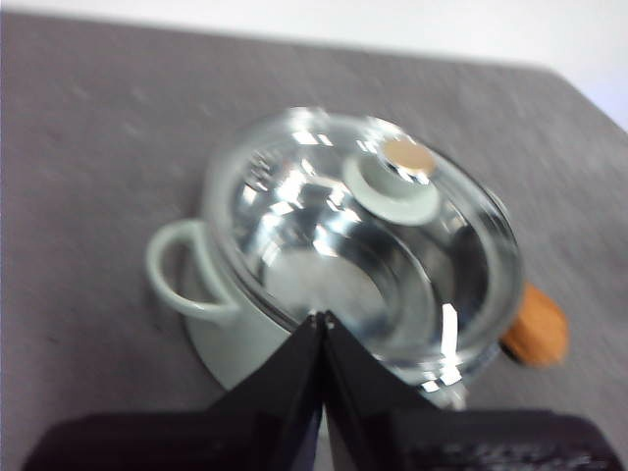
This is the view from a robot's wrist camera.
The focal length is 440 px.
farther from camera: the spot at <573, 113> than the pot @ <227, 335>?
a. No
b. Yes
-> b
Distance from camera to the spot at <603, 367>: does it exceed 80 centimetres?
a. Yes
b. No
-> b
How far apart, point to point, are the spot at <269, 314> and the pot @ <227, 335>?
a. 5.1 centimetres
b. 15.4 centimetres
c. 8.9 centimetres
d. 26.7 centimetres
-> a
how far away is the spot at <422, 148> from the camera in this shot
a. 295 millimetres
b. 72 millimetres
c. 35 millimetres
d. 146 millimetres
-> a
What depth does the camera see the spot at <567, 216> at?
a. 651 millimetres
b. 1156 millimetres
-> a
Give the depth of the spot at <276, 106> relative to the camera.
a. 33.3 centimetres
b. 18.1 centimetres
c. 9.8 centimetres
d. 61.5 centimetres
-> d
